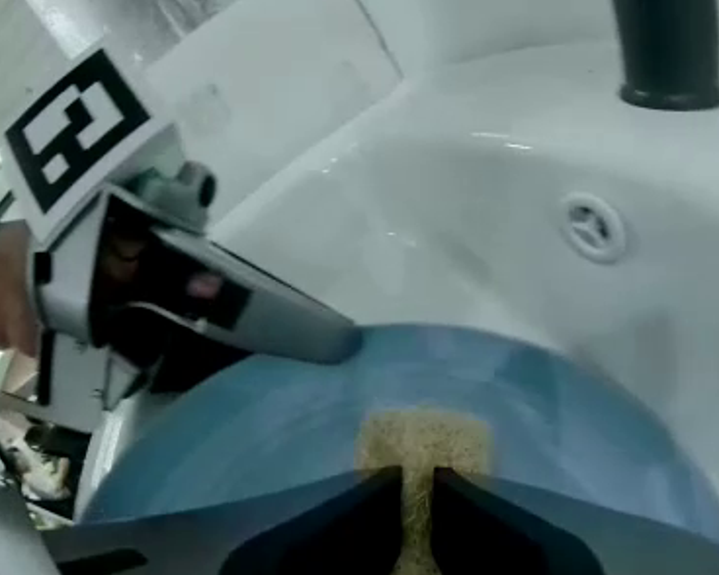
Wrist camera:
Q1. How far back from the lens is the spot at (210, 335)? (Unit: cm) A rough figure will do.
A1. 12

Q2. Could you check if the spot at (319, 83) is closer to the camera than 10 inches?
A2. no

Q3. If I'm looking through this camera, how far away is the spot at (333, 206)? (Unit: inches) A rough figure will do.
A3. 12

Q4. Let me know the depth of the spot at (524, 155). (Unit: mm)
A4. 114

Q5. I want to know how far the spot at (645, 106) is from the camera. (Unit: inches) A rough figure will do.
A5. 3

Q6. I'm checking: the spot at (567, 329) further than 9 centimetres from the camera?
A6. yes

